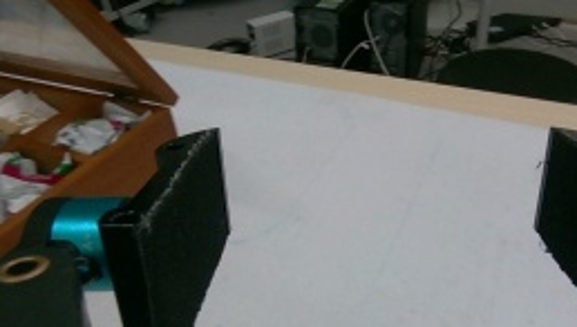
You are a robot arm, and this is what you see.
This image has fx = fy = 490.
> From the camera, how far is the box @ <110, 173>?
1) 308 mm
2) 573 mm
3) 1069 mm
1
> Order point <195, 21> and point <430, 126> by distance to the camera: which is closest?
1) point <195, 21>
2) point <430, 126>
2
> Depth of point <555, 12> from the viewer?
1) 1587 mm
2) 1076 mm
1
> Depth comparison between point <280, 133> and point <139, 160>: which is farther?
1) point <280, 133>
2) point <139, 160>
1
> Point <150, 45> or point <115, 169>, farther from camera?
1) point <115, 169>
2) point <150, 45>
2
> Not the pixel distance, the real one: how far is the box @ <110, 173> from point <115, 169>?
4 mm.
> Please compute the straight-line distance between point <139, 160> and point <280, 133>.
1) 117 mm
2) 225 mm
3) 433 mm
1
